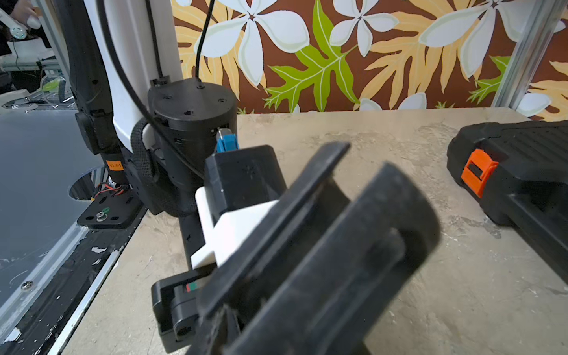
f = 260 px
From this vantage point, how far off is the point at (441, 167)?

44.0 cm.

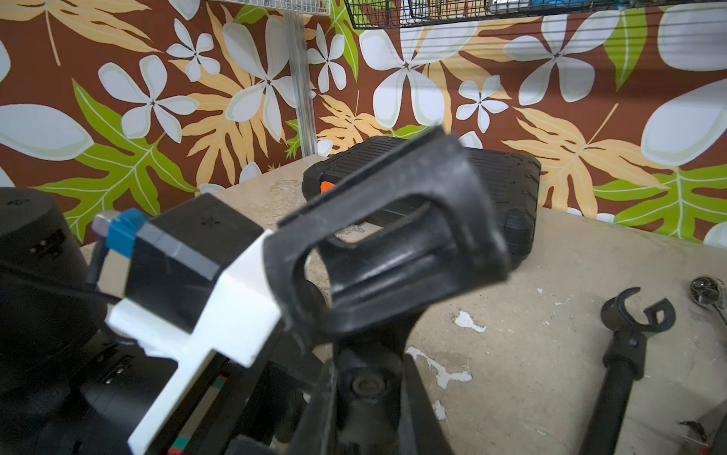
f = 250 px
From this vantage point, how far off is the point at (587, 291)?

30.9 cm.

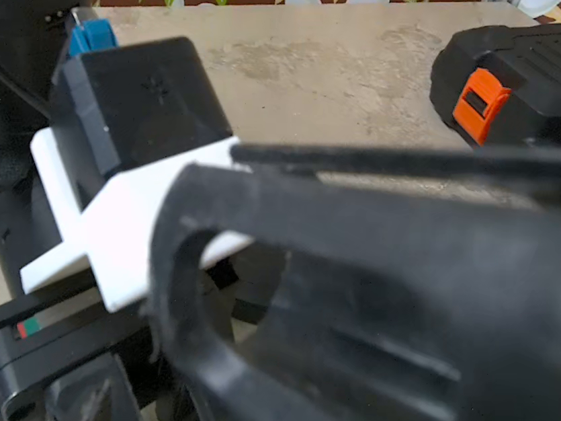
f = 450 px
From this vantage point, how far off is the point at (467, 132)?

42.2 cm.

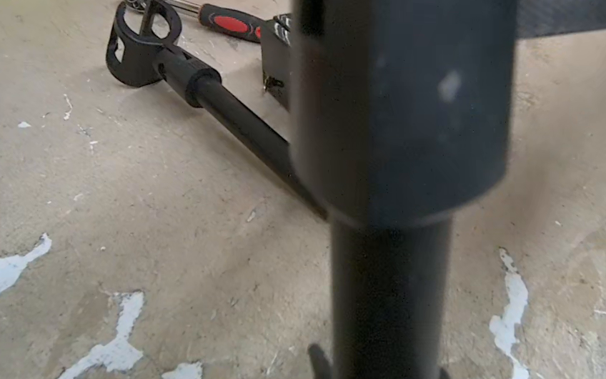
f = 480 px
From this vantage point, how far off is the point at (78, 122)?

31.3 cm.

